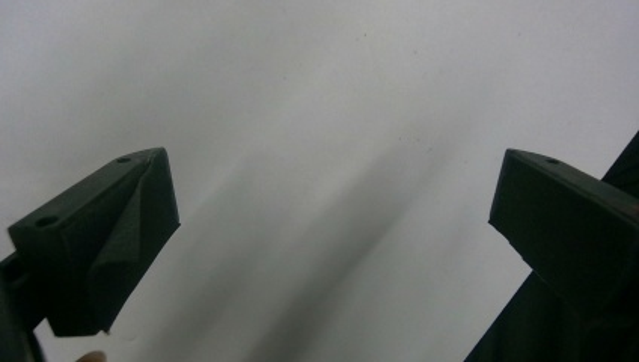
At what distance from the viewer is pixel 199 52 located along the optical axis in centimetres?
11.6

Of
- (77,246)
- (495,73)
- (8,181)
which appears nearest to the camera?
(77,246)

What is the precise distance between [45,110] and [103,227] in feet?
0.26

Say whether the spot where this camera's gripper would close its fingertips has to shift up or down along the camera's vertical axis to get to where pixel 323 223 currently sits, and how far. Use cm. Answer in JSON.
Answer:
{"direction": "down", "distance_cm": 2.1}

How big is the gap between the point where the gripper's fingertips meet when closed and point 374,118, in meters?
0.03

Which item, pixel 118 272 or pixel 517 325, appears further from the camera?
pixel 517 325

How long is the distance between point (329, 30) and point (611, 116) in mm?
131

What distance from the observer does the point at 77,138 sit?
11.1 centimetres

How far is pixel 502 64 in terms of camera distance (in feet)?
0.45

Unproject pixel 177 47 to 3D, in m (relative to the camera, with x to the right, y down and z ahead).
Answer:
(-0.051, -0.047, 0.115)

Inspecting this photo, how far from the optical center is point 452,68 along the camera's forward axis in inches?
5.21

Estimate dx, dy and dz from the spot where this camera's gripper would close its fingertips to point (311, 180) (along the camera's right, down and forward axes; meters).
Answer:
(-0.008, 0.004, 0.017)

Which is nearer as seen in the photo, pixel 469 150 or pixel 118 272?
pixel 118 272

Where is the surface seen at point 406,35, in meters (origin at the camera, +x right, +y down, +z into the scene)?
(0.034, -0.058, 0.128)

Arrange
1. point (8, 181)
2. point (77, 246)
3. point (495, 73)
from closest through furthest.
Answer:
point (77, 246)
point (8, 181)
point (495, 73)

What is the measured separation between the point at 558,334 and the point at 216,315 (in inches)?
5.81

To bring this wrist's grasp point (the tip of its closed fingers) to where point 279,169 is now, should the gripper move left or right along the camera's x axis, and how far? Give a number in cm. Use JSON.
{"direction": "left", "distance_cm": 2.0}

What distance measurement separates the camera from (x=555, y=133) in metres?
0.14

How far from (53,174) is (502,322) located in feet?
0.60

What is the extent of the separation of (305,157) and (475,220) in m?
0.08

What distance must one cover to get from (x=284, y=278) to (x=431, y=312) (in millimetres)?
64

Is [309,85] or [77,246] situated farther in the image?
[309,85]

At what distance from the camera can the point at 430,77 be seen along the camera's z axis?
0.429 feet

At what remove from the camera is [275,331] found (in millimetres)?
125

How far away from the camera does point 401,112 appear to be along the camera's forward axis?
0.425 feet

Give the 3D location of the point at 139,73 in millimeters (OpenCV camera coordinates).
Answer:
(-63, -38, 114)

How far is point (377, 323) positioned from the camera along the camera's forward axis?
132mm
